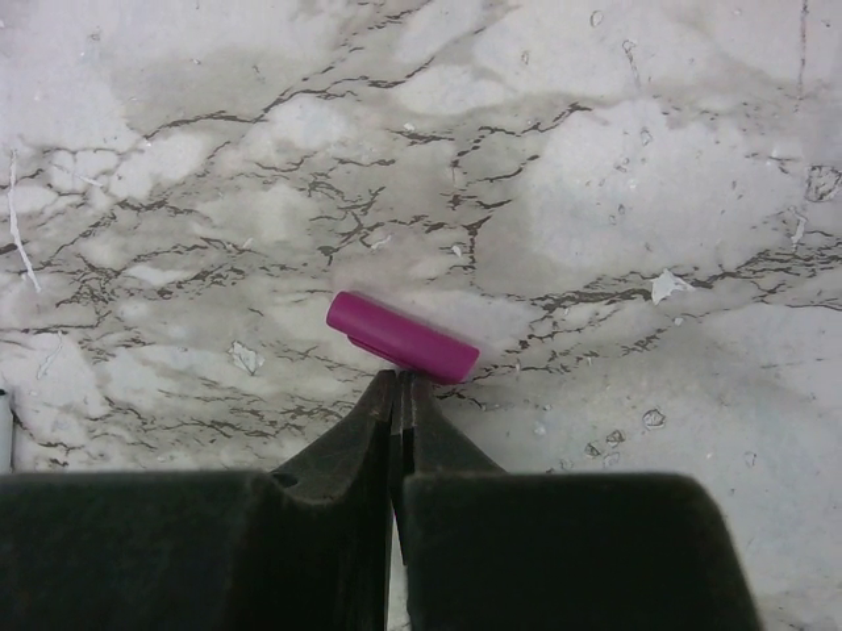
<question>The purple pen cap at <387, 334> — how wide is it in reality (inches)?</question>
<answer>Approx. 0.5 inches</answer>
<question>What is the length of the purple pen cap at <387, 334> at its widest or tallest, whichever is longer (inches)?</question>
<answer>Approx. 1.6 inches</answer>
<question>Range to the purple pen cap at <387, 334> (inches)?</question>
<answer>Approx. 5.6 inches</answer>
